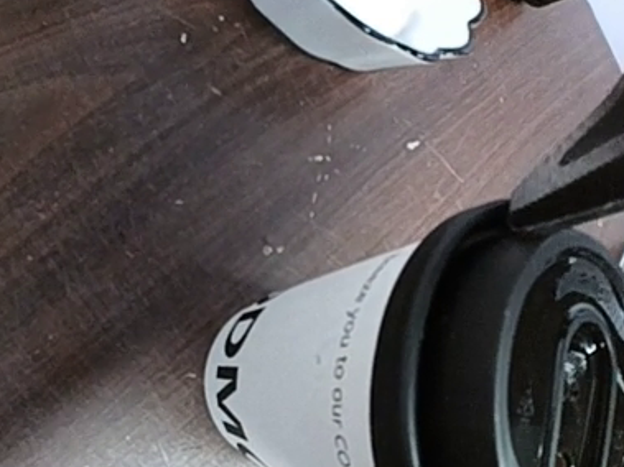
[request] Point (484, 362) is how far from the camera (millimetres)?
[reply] 88 millimetres
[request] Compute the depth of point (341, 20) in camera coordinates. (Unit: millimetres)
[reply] 200 millimetres
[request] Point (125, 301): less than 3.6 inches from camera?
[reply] no
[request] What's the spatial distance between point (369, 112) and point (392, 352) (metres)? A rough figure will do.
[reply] 0.18 metres
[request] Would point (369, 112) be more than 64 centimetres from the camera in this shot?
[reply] no
